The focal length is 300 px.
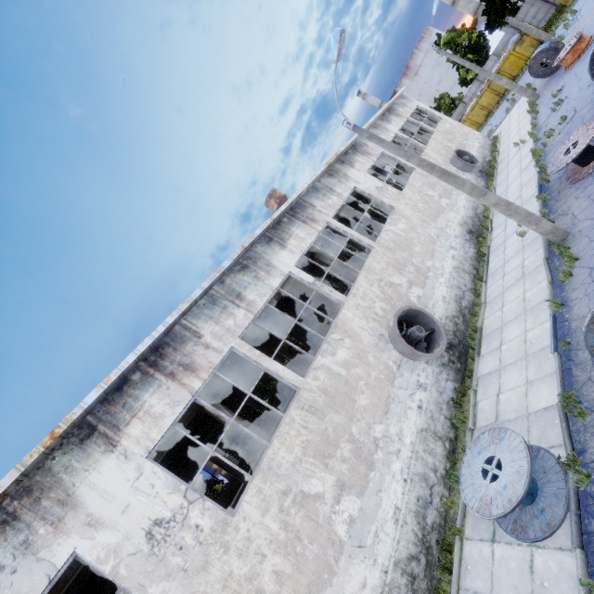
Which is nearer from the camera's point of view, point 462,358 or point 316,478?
point 316,478

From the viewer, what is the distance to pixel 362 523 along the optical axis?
786 cm

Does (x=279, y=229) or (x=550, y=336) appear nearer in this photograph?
(x=550, y=336)

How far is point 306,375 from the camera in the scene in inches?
393

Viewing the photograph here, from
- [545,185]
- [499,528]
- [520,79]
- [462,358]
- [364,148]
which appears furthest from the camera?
[520,79]

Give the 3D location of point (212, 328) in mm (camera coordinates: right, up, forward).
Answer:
(-2835, -1038, 9914)

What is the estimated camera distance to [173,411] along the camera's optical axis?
8.21 meters

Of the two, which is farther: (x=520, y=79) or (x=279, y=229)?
(x=520, y=79)

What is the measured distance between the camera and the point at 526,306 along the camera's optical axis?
409 inches

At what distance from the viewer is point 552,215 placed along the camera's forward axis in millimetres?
12000

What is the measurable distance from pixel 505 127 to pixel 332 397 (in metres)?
31.3

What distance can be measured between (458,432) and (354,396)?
3.51 meters

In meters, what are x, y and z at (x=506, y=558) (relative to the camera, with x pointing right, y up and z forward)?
(4.51, -5.63, 6.40)

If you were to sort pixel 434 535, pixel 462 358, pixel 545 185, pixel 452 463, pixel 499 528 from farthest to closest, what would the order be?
pixel 545 185, pixel 462 358, pixel 452 463, pixel 434 535, pixel 499 528

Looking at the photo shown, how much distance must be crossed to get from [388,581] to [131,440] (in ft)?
24.0

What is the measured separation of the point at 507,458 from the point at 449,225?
14.0 meters

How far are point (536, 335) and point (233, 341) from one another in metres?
9.54

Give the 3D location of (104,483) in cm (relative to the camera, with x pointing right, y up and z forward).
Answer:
(-453, -438, 699)

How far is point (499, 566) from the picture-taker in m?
6.43

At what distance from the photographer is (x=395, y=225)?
52.6ft

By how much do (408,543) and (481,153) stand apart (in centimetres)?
2856

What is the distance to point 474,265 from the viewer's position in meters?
15.8

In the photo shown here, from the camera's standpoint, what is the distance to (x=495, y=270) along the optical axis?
45.9 feet
